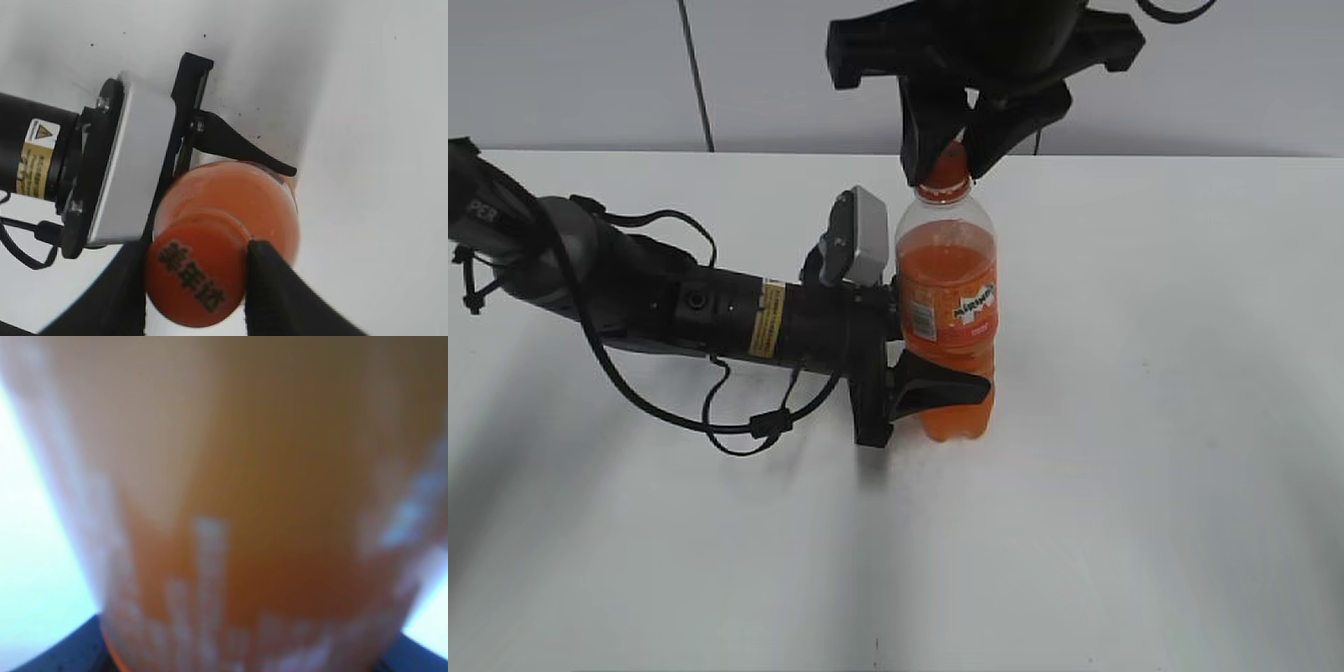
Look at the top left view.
The distance from the fingertips to the cap near (196, 278) is 1.3 centimeters.
